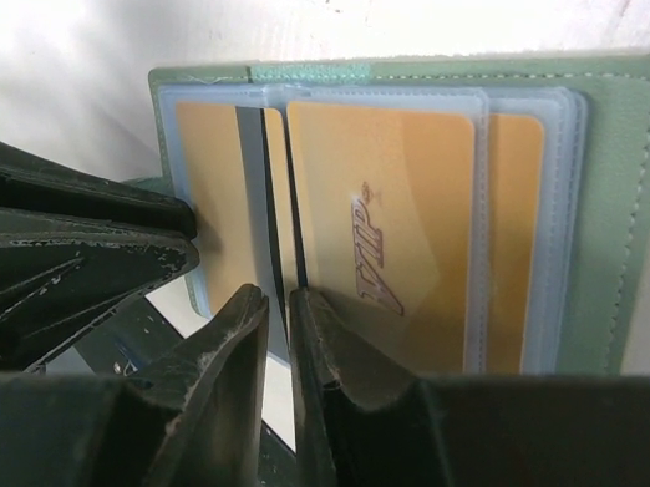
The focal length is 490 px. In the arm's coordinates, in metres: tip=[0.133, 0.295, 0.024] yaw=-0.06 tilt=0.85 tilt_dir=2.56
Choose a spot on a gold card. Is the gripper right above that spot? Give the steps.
Gold card: pixel (382, 174)
Spot straight below the gripper: (296, 285)
Gap right in the picture ≈ 0.027 m
Gap up in the picture ≈ 0.045 m
Picture right, in the arm's axes = (cos(yaw), sin(yaw)) = (cos(-0.06), sin(-0.06)) = (0.998, -0.060)
Picture up, in the arm's axes = (-sin(yaw), cos(yaw)) = (0.060, 0.998)
Move = gap right * picture right + gap up * picture up = 0.027 * (0.998, -0.060) + 0.045 * (0.060, 0.998) = (0.030, 0.043) m
Goal = tip + move = (0.133, 0.295) + (0.030, 0.043) = (0.163, 0.338) m
Length of the move = sqrt(0.030^2 + 0.043^2) = 0.052 m
Lined up (within 0.02 m)? 0.052 >= 0.02, so no
